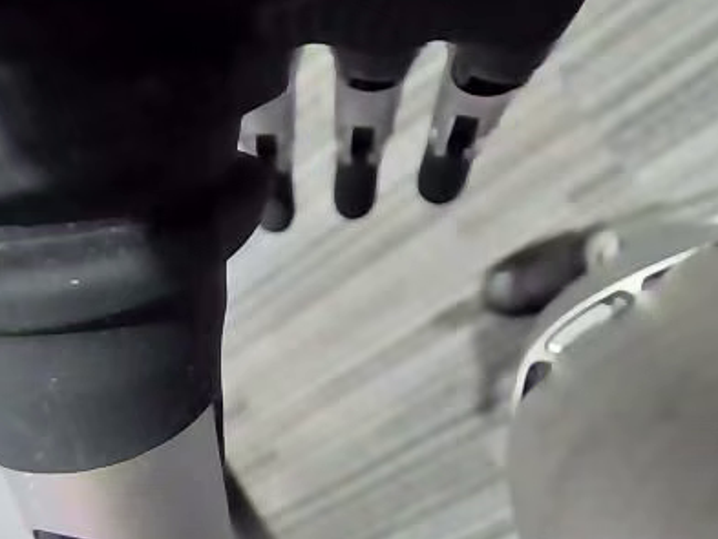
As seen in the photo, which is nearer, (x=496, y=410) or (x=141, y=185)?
(x=141, y=185)

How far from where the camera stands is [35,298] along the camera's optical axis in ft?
0.158

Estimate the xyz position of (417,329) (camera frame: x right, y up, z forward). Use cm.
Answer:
(6.5, -6.8, 61.3)

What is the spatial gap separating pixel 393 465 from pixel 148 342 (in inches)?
23.88

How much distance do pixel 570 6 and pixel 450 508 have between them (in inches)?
23.60

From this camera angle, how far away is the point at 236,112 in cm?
5.4

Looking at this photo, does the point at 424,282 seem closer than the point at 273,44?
No

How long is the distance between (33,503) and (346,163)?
12.9 cm

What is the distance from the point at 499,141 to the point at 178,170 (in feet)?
1.912

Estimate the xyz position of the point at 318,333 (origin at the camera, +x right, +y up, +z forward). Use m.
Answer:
(-0.048, -0.077, 0.646)

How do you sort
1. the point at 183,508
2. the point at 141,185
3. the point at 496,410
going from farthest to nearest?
the point at 496,410, the point at 183,508, the point at 141,185

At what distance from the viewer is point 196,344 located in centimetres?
6.3

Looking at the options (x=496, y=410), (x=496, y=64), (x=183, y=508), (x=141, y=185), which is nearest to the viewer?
(x=141, y=185)

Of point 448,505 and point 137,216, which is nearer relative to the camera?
point 137,216

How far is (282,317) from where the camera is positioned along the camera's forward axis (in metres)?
0.658

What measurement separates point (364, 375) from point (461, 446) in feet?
0.429

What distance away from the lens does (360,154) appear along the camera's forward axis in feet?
0.534

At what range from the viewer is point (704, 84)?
54.4 centimetres

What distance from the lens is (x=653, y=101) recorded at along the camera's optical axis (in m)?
0.552

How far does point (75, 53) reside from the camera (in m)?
0.040

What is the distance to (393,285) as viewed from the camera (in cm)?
62.2

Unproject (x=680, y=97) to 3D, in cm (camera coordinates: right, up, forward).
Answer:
(30.9, 16.5, 54.8)

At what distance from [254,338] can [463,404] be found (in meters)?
0.259
